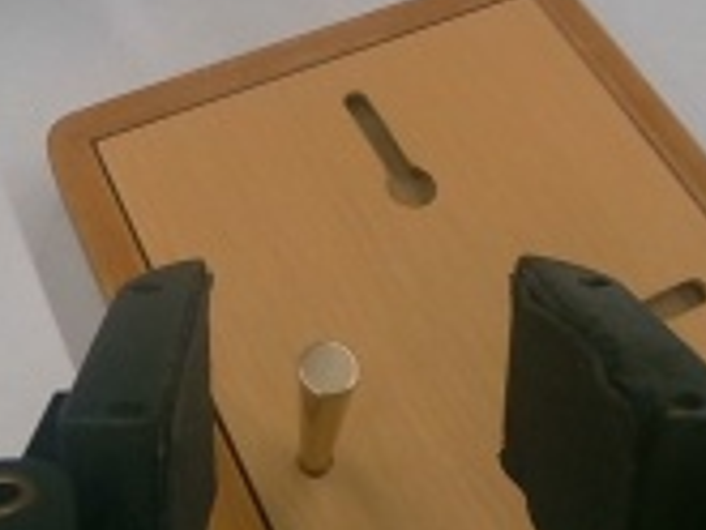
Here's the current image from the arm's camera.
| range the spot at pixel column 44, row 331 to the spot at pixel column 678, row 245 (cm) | 13 |
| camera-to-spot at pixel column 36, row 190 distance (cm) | 20 |
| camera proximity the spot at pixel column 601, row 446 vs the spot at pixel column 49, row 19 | spot at pixel column 601, row 446 |
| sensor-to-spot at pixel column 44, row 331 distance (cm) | 19 |
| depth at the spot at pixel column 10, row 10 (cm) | 22 |
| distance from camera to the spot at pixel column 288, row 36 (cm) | 23 |
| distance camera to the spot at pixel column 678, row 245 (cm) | 20 |
